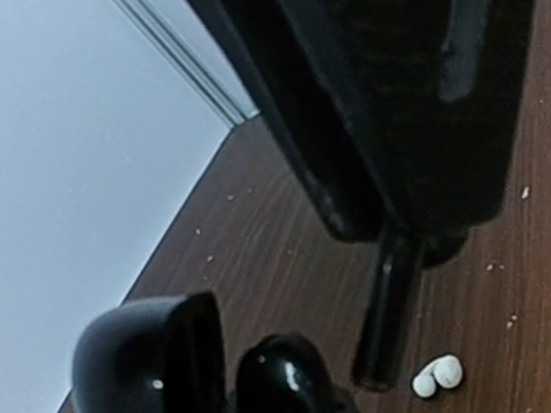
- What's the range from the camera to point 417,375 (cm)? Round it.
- 31 cm
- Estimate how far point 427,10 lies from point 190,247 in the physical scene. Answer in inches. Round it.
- 24 in
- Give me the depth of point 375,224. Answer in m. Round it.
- 0.08 m
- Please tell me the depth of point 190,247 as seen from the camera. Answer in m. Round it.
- 0.67 m
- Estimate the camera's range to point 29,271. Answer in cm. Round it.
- 65 cm
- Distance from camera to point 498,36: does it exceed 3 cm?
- yep
